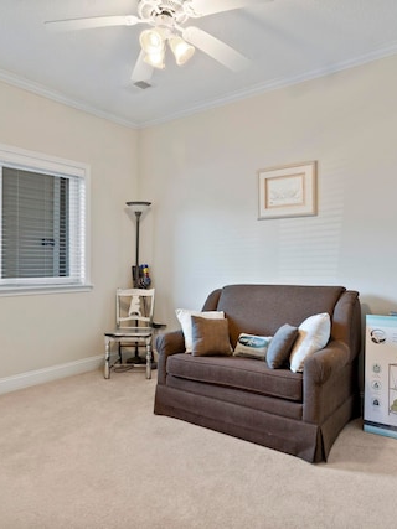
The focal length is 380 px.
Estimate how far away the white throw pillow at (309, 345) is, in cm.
248.4
